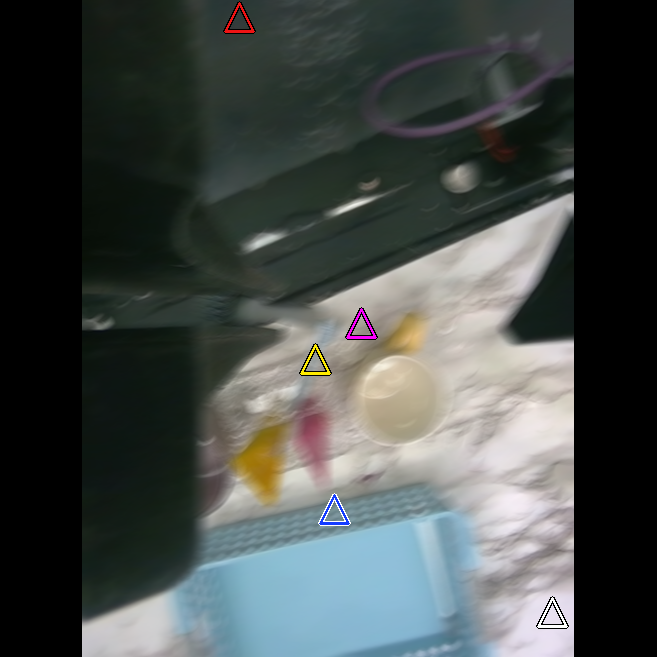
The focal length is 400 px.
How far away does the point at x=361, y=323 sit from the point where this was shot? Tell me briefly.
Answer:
447 millimetres or so.
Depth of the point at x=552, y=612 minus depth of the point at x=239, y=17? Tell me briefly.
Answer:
70 millimetres, approximately.
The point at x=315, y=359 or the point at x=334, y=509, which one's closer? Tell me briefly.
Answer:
The point at x=315, y=359 is closer to the camera.
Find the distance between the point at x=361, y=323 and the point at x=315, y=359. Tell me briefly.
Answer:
Around 120 millimetres.
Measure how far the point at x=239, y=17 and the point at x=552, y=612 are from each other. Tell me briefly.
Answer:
About 766 millimetres.
